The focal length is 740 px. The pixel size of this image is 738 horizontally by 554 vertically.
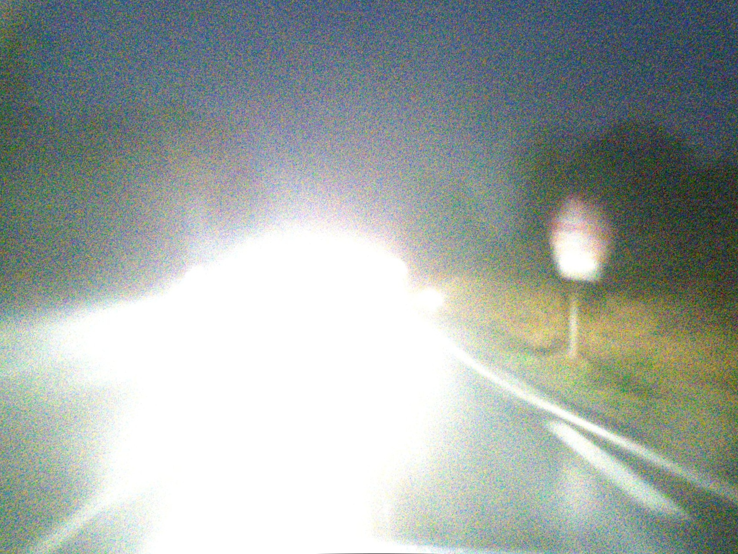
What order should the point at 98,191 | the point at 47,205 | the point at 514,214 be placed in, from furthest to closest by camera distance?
the point at 98,191
the point at 47,205
the point at 514,214

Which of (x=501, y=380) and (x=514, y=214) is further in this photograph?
(x=514, y=214)

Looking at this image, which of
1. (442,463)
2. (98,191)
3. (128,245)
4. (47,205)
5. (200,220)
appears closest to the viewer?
(442,463)

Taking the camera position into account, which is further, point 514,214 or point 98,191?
point 98,191

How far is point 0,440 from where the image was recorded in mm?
7054

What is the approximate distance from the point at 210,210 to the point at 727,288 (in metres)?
26.3

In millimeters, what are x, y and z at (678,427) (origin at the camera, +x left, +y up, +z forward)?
(-3388, -1570, 8126)

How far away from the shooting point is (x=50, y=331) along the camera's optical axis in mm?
20481

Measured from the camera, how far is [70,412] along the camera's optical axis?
858cm

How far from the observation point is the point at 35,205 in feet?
104

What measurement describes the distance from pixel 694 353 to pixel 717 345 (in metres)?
0.41

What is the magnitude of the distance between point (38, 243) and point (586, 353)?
21266 mm

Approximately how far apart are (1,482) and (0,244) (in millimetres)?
22528

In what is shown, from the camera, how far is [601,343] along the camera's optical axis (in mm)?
16439

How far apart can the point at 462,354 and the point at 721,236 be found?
5.51 metres

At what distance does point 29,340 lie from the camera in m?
19.2

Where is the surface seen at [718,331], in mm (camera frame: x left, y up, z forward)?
(-6529, -968, 13835)

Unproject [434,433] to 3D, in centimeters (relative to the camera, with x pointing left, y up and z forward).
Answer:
(-65, -149, 744)

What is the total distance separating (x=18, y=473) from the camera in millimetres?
5982

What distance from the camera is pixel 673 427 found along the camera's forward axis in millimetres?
8088

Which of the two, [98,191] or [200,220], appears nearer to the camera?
[200,220]

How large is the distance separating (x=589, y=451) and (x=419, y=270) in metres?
70.4

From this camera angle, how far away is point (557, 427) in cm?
783
